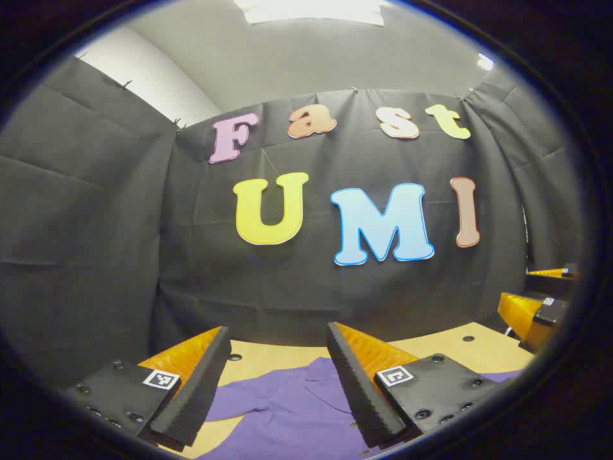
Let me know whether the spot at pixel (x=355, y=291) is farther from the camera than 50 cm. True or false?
true
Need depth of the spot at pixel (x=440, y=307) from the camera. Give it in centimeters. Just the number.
65.8
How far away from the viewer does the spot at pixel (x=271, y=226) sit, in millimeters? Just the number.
888
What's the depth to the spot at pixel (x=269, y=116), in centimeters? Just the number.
107.4
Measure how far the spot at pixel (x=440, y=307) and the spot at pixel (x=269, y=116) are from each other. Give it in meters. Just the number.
1.454
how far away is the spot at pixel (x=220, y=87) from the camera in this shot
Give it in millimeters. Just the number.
2285
